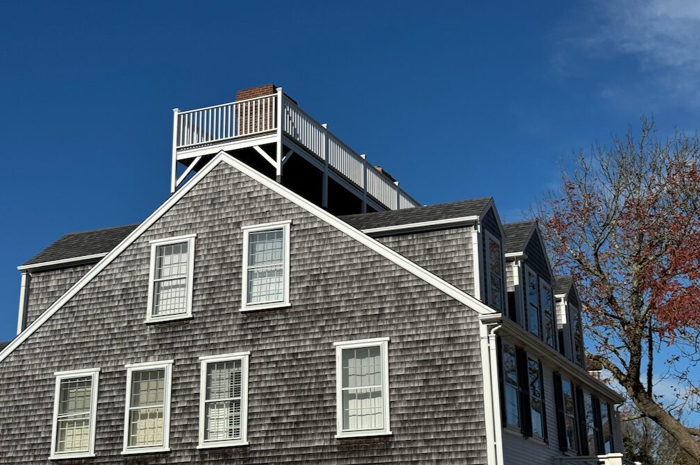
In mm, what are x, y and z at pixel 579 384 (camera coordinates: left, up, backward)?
(-5975, -3978, -24658)

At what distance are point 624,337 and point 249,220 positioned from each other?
18.8 meters

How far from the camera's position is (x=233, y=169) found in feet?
71.3

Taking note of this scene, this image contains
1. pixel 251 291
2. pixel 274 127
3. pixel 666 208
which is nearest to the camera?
pixel 251 291

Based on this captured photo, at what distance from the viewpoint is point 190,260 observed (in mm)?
21360

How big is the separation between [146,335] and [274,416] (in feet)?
12.5

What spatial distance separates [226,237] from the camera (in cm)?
2130

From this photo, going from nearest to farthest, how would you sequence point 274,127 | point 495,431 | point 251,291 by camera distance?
1. point 495,431
2. point 251,291
3. point 274,127

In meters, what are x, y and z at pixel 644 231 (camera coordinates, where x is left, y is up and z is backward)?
(-10.75, 0.03, -34.53)

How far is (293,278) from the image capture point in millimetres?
20266

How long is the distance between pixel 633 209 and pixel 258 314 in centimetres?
1998

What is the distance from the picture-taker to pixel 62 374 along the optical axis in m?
21.6

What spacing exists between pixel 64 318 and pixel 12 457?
331 cm

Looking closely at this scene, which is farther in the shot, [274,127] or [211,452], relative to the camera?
[274,127]

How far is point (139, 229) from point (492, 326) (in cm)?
879

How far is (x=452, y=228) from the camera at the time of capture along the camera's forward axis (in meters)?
20.0

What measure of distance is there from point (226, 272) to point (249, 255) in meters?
0.64

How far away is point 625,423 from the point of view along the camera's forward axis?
156 feet

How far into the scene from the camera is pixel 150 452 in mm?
20220

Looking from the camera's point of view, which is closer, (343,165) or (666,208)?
(343,165)

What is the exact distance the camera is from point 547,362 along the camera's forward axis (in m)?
22.0

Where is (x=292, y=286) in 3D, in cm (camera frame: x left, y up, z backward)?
(124, -116, -2022)
